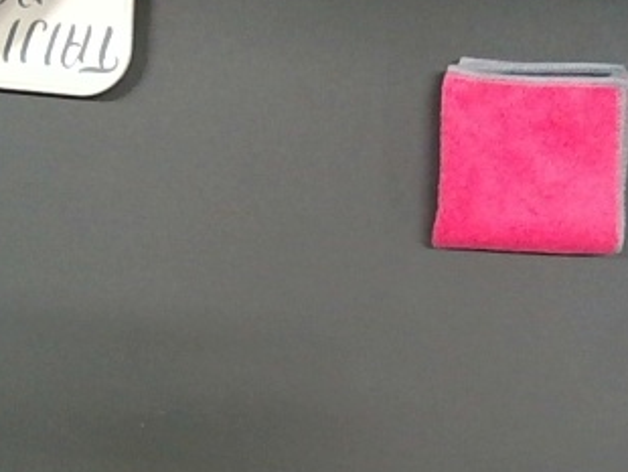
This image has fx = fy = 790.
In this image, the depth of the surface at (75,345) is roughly 563 millimeters.
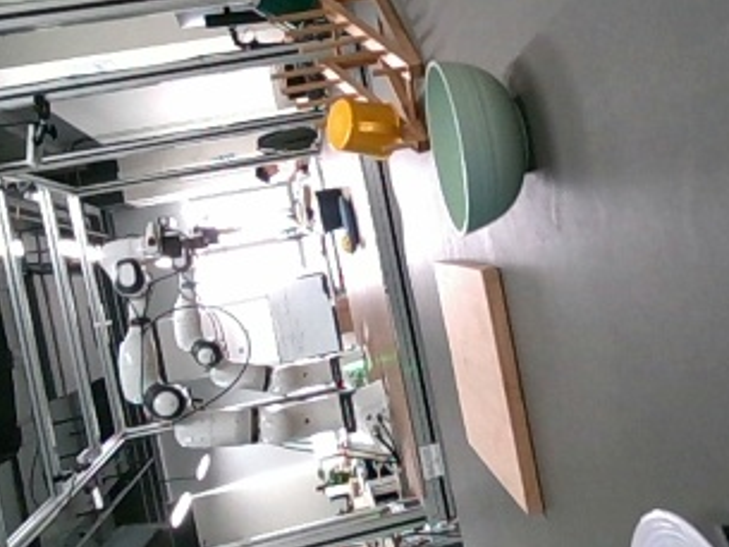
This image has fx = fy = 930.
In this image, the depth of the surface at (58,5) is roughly 1568 millimeters.
